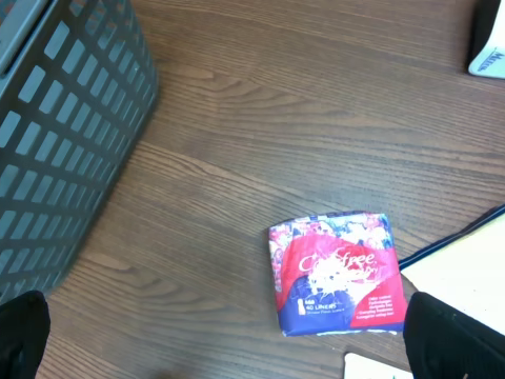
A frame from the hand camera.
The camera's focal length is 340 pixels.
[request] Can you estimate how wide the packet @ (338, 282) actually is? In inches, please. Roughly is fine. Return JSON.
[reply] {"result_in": 5}
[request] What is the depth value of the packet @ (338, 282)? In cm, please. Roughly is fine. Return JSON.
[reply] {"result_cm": 35}
